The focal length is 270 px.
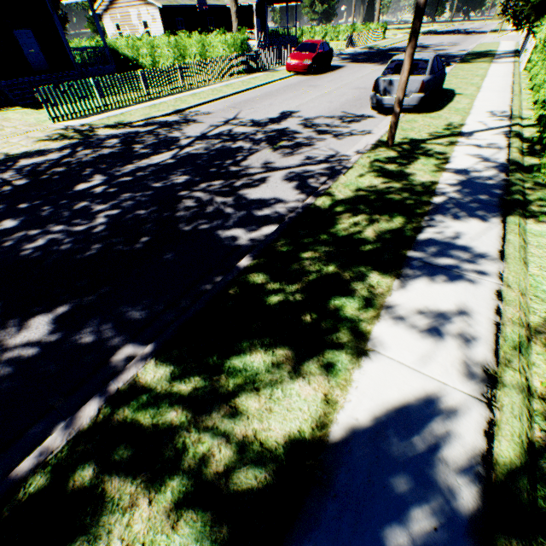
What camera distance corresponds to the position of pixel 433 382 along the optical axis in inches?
104

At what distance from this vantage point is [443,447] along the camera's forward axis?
7.40 feet

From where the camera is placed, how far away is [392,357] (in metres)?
2.87

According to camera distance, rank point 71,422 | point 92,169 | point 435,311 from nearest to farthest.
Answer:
point 71,422, point 435,311, point 92,169

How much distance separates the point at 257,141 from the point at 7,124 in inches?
473

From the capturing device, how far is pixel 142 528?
1974mm

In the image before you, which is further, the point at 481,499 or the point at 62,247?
the point at 62,247

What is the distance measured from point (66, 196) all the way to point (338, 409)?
7.25m

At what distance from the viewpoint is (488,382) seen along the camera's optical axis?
263cm

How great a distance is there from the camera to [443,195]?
532 centimetres

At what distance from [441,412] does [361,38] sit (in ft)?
143

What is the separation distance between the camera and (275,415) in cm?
249

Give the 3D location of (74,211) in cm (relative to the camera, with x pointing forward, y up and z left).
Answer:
(579, 131, 420)

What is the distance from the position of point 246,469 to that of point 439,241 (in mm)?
4083

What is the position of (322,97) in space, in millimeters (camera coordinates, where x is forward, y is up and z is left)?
(12883, 8273, -2315)

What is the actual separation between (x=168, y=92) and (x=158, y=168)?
35.7 feet

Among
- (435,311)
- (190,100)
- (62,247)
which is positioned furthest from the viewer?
(190,100)

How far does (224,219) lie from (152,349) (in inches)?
115

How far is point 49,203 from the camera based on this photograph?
6.10 meters

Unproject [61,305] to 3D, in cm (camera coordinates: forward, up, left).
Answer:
(379, -46, 293)

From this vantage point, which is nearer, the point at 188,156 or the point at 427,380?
the point at 427,380

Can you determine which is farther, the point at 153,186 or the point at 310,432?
the point at 153,186

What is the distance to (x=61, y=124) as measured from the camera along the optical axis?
36.4 feet
